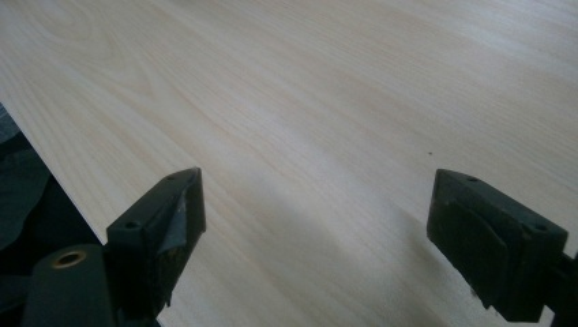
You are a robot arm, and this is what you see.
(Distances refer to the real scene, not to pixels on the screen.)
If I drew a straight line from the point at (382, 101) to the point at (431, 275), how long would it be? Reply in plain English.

That's roughly 8.1 cm.

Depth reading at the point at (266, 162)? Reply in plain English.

It's 13.8 cm away.

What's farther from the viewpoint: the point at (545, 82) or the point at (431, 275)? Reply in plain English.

The point at (545, 82) is more distant.

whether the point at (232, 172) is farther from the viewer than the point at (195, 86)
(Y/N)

N

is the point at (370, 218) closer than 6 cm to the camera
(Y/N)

N

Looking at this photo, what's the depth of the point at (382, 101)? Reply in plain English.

Approximately 14.4 cm.

